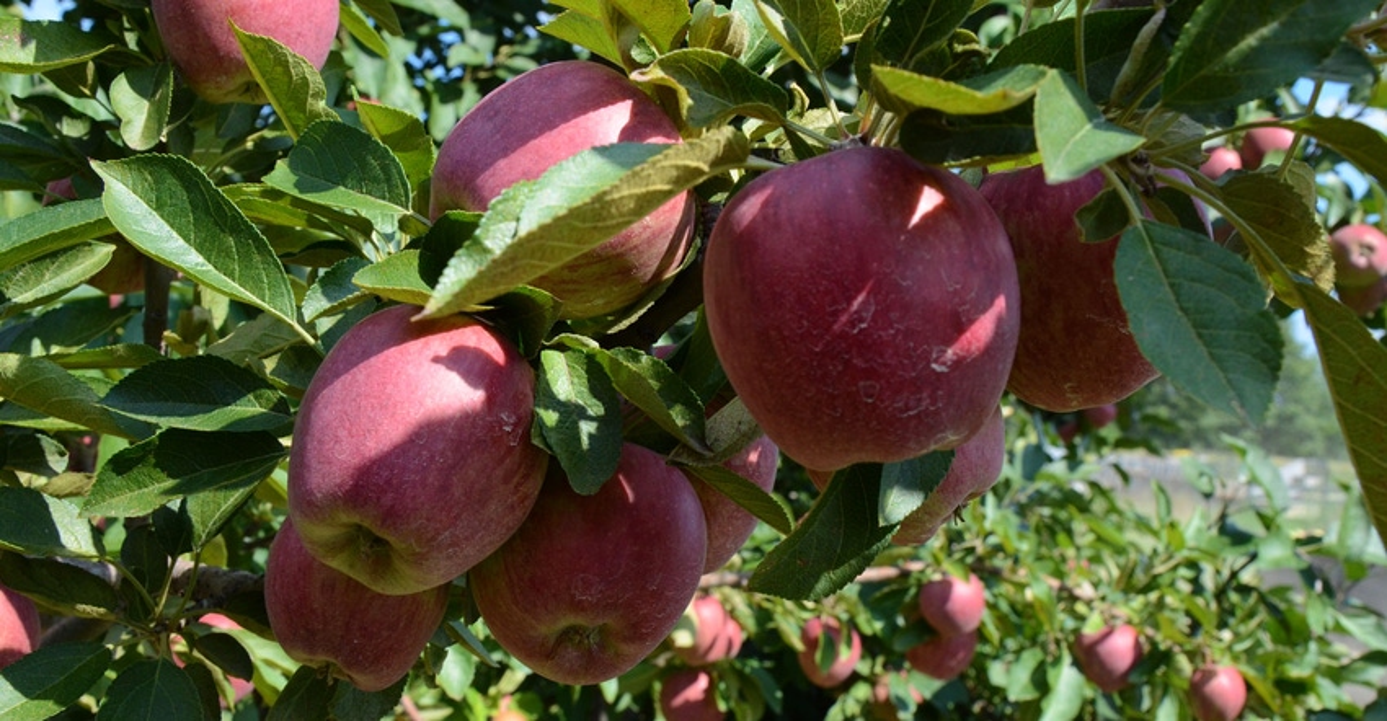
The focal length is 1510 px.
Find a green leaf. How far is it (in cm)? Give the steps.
Position in the image: (576, 212)
Endpoints: (423, 314), (736, 131)
Size in pixels = √((736 - 423)² + (314 - 131)²) = 363 px
Physical size ≈ 8.4 cm
Depth = focal length × physical size / size in pixels = 1510 × 8.4 / 363 = 34.9 cm
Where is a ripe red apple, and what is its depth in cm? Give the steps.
Position in the image: (864, 307)
Endpoints: (766, 173), (958, 441)
Size in pixels = √((958 - 766)² + (441 - 173)²) = 330 px
Physical size ≈ 8.2 cm
Depth = focal length × physical size / size in pixels = 1510 × 8.2 / 330 = 37.5 cm
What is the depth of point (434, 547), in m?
0.425
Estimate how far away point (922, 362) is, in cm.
37.3
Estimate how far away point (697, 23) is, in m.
0.461
